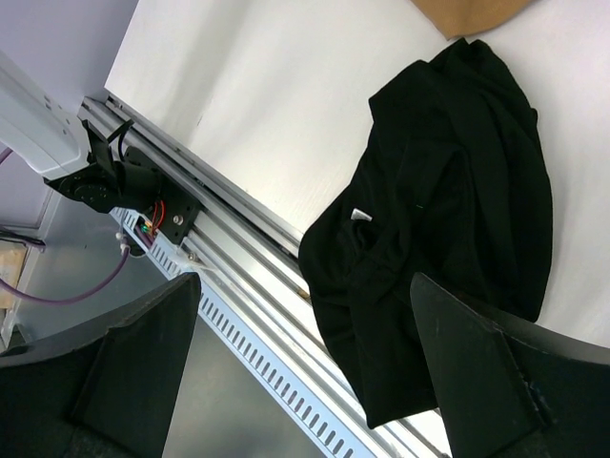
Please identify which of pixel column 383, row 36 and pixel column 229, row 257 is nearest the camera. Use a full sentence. Of pixel column 383, row 36 and pixel column 229, row 257, the lower depth value goes to pixel column 383, row 36.
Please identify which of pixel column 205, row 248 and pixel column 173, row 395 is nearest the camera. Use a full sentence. Of pixel column 205, row 248 and pixel column 173, row 395, the lower depth value goes to pixel column 173, row 395.
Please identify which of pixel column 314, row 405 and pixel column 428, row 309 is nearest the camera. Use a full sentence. Of pixel column 314, row 405 and pixel column 428, row 309, the lower depth value goes to pixel column 428, row 309.
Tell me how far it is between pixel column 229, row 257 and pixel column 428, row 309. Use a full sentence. The real-world distance between pixel column 229, row 257 and pixel column 428, row 309 is approximately 36.2 cm.
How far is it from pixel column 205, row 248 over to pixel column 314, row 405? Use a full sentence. The real-world distance between pixel column 205, row 248 and pixel column 314, row 405 is approximately 23.5 cm.
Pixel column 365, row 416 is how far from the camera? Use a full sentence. Pixel column 365, row 416 has a depth from the camera of 32.5 cm.
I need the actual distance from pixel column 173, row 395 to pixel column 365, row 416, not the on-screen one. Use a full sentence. The 3D distance between pixel column 173, row 395 and pixel column 365, row 416 comes to 24.7 cm.
